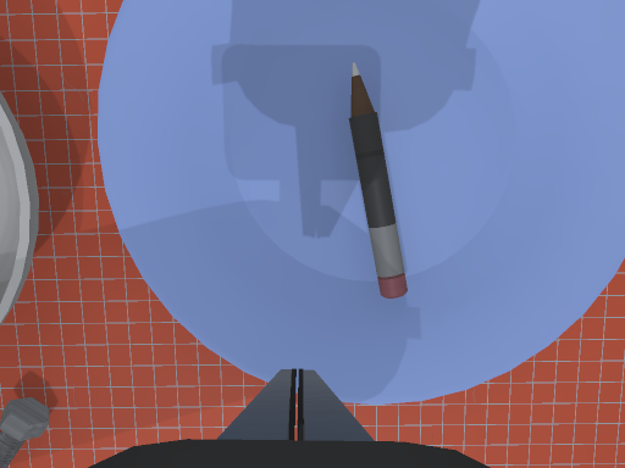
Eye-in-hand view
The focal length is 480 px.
Query: How far off is the bolt from the hand's fingertips?
Result: approximately 11.9 cm
Query: Relative to the gripper's current aim, how far over and up or down is the pen?
Result: right: 2.8 cm; up: 5.4 cm
Query: Where does the plate at [286, 195] sit relative to the end effector, in its frame, along all three axes?
Result: left: 0.4 cm; up: 5.2 cm; forward: 4.9 cm
Query: which way in the cam pic up or down so the jaws face pixel [292, 300]
Result: up
Query: From the jaws, how far left or right is pixel [507, 358]?
Result: right: 7.4 cm
Query: Do we move right or left to line up with pixel [260, 57]?
Result: left
Query: From this vantage point, how far off is the pen?
Result: approximately 16.9 cm
Query: Which way, up or down in its own camera frame, should the end effector shift to point directly at pixel [260, 57]?
Result: up
